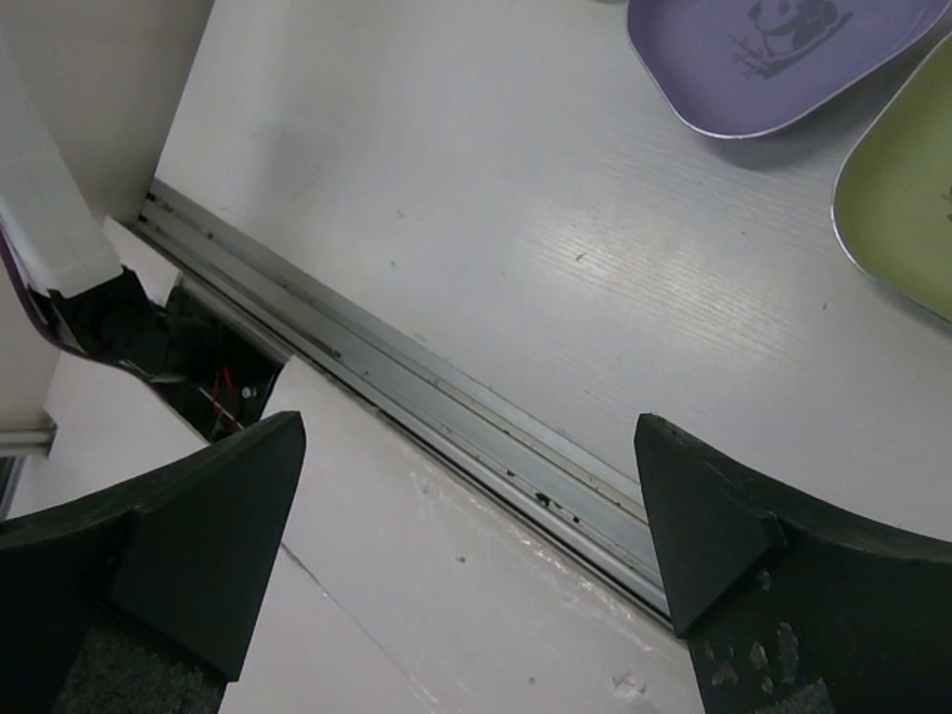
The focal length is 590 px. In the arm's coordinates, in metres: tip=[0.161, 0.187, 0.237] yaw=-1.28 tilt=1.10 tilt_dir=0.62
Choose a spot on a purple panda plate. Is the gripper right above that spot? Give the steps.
Purple panda plate: at (741, 67)
Going straight down, the gripper lands at: (691, 430)
Gap right in the picture: about 0.039 m
Gap up in the picture: about 0.208 m
Picture right, in the arm's axes = (cos(yaw), sin(yaw)) = (cos(-1.28), sin(-1.28)) = (0.287, -0.958)
Picture up, in the arm's axes = (-sin(yaw), cos(yaw)) = (0.958, 0.287)
Move = gap right * picture right + gap up * picture up = 0.039 * (0.287, -0.958) + 0.208 * (0.958, 0.287) = (0.210, 0.022) m
Goal = tip + move = (0.161, 0.187) + (0.210, 0.022) = (0.371, 0.209) m
Length of the move = sqrt(0.210^2 + 0.022^2) = 0.211 m
Lined up (within 0.02 m)? 0.211 >= 0.02, so no
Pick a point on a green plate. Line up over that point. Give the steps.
Green plate: at (894, 185)
Going straight down, the gripper lands at: (691, 430)
Gap right in the picture: about 0.106 m
Gap up in the picture: about 0.121 m
Picture right, in the arm's axes = (cos(yaw), sin(yaw)) = (cos(-1.28), sin(-1.28)) = (0.287, -0.958)
Picture up, in the arm's axes = (-sin(yaw), cos(yaw)) = (0.958, 0.287)
Move = gap right * picture right + gap up * picture up = 0.106 * (0.287, -0.958) + 0.121 * (0.958, 0.287) = (0.146, -0.067) m
Goal = tip + move = (0.161, 0.187) + (0.146, -0.067) = (0.307, 0.120) m
Length of the move = sqrt(0.146^2 + (-0.067)^2) = 0.161 m
Already lined up (within 0.02 m)? 0.161 >= 0.02, so no
